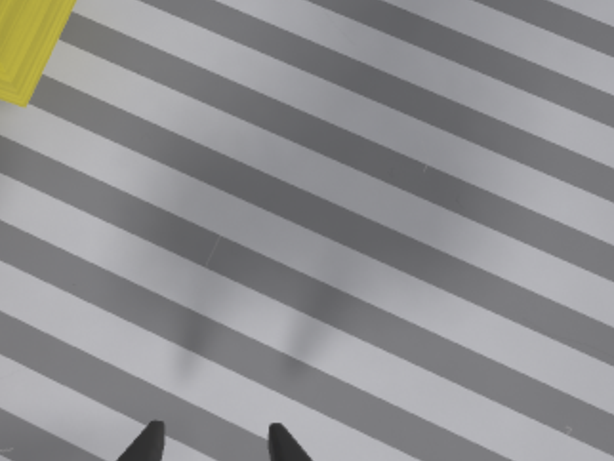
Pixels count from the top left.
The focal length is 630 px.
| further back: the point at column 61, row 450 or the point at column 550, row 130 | The point at column 550, row 130 |
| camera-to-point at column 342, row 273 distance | 20 centimeters |
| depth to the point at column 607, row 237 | 22 centimeters |
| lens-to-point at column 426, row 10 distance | 23 centimeters |
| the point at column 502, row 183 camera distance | 22 centimeters |
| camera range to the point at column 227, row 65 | 22 centimeters |
